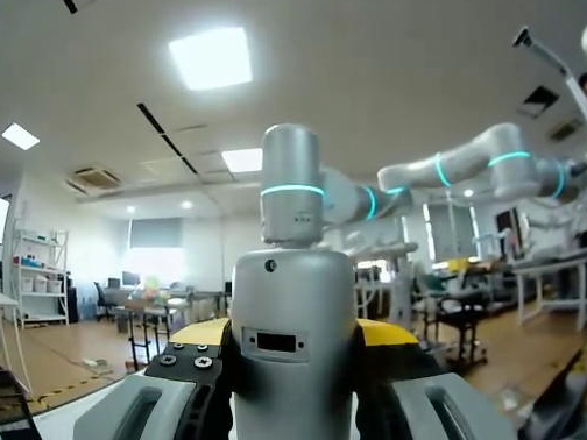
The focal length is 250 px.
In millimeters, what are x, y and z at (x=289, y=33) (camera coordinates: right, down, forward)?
(-38, -1378, 1440)

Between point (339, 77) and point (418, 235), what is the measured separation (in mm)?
4141

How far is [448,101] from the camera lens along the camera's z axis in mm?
2094

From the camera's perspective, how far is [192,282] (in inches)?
189.99

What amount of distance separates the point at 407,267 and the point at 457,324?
812 mm

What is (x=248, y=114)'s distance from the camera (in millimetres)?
2394

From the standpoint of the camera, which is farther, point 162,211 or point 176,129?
point 162,211

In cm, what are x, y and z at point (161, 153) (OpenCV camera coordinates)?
(-176.8, -88.5, 287.4)

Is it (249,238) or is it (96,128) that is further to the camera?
(249,238)

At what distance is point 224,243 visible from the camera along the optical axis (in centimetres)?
510.4

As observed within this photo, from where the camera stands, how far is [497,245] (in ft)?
12.532

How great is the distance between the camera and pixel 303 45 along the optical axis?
1570 mm

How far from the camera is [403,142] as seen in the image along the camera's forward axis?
3009 mm

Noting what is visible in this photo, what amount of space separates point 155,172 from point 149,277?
201.8 centimetres

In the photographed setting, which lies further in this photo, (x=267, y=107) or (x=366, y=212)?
(x=267, y=107)

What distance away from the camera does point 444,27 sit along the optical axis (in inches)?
47.10

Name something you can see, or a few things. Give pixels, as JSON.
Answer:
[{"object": "probe", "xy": [295, 312]}]

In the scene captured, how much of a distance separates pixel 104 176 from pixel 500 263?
22.309 feet
